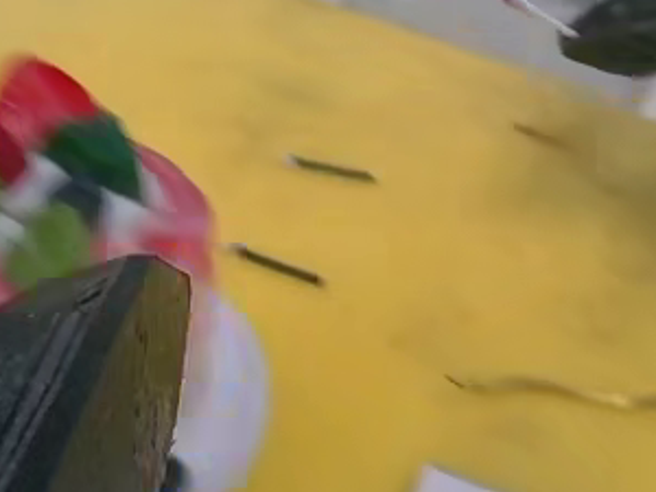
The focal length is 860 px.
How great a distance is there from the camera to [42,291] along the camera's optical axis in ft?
0.277

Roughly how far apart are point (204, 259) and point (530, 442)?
121 mm

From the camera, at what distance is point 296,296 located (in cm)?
30.6

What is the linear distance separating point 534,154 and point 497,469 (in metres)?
0.203

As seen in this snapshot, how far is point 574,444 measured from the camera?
0.893ft

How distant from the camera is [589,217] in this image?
1.255 feet

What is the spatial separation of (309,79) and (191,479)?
26.1cm

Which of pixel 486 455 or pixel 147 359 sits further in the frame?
pixel 486 455

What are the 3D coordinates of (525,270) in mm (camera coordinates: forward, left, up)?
(343, -80, -9)

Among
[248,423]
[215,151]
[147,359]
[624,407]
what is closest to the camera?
[147,359]

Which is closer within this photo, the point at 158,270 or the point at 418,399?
the point at 158,270

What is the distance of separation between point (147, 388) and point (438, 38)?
18.54 inches

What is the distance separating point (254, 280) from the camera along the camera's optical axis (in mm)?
308

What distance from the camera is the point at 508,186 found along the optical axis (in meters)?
0.391

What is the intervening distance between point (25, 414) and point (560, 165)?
0.381 meters

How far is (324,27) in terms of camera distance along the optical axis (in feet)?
1.623

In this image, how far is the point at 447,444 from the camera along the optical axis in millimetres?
264

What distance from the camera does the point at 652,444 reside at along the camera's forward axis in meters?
0.278

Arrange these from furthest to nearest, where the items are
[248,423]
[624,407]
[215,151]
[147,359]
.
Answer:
1. [215,151]
2. [624,407]
3. [248,423]
4. [147,359]

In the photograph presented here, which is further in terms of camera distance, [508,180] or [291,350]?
[508,180]

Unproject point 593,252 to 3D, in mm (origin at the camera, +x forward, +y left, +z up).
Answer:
(362, -113, -2)

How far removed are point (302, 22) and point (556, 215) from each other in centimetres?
20.1

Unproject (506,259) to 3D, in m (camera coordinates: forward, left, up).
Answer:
(0.346, -0.072, -0.005)
